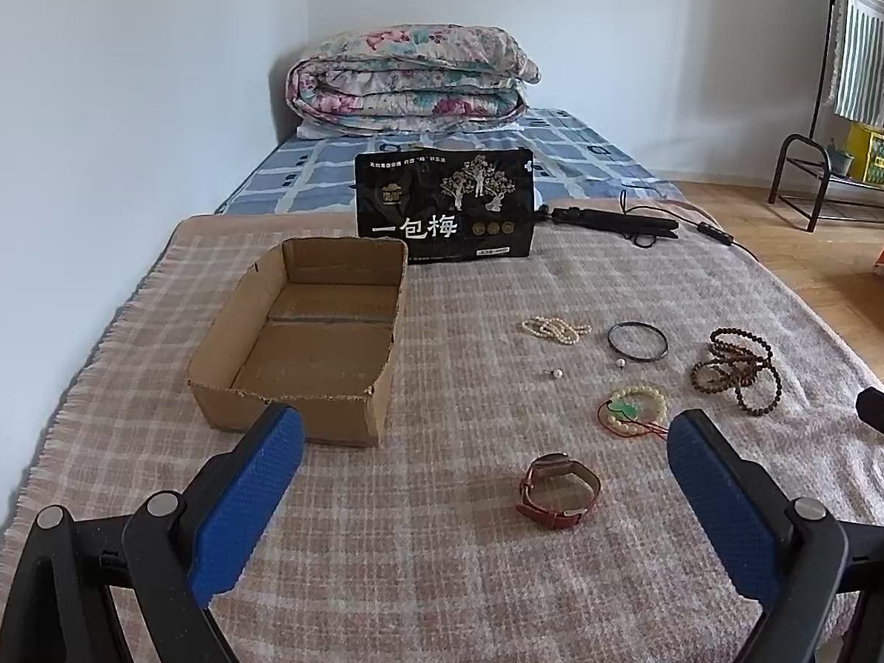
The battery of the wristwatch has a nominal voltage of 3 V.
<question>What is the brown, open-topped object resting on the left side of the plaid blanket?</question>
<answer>A cardboard box.</answer>
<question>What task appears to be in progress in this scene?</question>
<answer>The gripper appears to be about to pick up the small accessories, possibly to place them in the open box.</answer>
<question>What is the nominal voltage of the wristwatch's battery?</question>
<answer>The nominal voltage of the wristwatch's battery is 3 V.</answer>
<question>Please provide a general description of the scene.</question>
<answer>A bed is covered partly by a pale pink plaid blanket, with a rolled floral quilt at the far end against the wall. On the blanket are an open container, a black package with Chinese lettering, and several small accessories such as beaded strands and a wristwatch. Two gripper fingers with blue pads extend into the foreground.</answer>
<question>is the black snack bag at column 446, row 206 thinner than 10 cm across
Answer yes or no.</question>
<answer>No.</answer>
